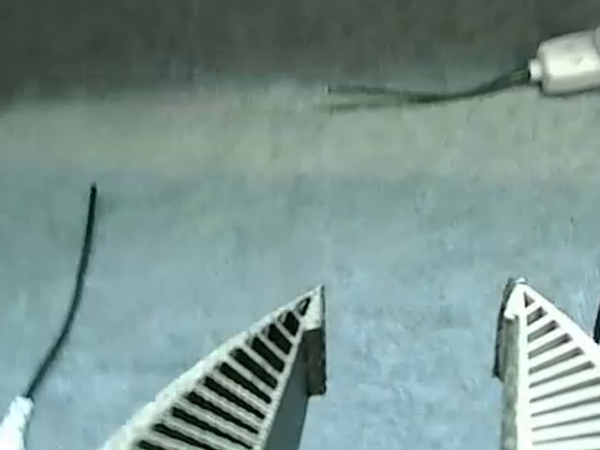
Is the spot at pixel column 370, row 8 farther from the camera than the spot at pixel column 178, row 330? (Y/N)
Y
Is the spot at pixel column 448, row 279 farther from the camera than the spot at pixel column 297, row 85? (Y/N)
N
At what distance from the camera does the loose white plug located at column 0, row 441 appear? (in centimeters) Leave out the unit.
44.0
